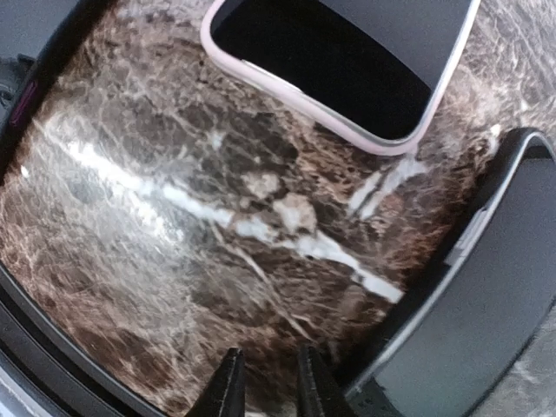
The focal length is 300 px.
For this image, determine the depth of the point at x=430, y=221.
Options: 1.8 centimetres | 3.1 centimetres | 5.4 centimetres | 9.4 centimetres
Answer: 9.4 centimetres
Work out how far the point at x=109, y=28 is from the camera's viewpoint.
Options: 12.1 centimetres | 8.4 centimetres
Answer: 8.4 centimetres
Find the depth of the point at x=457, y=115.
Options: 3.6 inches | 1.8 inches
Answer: 3.6 inches
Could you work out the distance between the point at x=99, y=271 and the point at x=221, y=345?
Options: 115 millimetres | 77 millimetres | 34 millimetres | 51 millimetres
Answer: 51 millimetres
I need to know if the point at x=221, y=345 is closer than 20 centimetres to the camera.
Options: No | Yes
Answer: Yes
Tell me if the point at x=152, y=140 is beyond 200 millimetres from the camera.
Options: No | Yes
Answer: No
